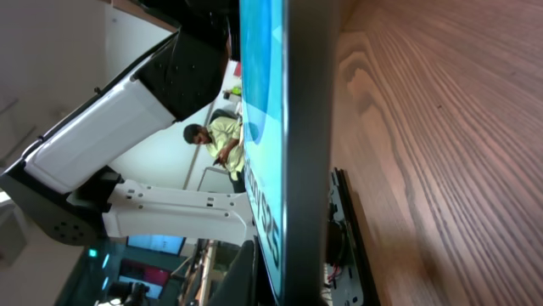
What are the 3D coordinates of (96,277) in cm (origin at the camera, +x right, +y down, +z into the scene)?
(-218.5, 158.5, 345.2)

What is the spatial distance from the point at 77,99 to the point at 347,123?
9.705 feet

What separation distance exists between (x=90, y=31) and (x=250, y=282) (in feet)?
9.600

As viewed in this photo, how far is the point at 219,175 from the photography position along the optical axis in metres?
3.083

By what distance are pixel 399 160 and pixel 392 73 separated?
0.534 feet

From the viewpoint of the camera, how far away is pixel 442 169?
0.320 m

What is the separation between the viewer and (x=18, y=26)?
2187 millimetres

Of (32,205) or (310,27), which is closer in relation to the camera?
(310,27)

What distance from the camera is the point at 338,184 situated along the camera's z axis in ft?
1.615

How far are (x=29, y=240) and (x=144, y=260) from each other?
2376 millimetres

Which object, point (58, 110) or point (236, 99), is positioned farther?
point (58, 110)

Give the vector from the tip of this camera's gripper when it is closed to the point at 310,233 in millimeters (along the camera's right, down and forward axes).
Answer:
(7, -22, -52)

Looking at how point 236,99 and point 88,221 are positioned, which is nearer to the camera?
point 88,221

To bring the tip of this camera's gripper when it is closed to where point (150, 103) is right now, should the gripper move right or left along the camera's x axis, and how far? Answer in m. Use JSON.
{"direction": "left", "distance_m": 0.108}

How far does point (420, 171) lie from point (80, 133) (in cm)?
39.2

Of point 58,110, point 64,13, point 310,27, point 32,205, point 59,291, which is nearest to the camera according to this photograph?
point 310,27

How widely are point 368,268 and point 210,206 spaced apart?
23.5 cm

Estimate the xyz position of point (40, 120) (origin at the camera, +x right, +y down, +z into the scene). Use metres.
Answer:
(-2.283, -0.320, 2.721)

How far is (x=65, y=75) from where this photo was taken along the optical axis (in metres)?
2.510

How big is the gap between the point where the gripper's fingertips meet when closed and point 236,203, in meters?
0.290

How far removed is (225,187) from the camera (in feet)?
10.309

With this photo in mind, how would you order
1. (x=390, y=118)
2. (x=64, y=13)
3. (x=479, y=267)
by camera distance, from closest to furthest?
1. (x=479, y=267)
2. (x=390, y=118)
3. (x=64, y=13)

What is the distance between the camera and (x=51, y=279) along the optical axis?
10.474 feet

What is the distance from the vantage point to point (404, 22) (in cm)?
47.1

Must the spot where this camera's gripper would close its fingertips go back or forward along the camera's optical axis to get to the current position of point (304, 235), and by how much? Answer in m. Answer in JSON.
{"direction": "back", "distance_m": 0.052}

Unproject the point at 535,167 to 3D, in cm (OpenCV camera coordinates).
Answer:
(23.0, 1.3, 23.4)

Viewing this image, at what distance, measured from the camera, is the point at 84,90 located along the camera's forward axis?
2611 mm
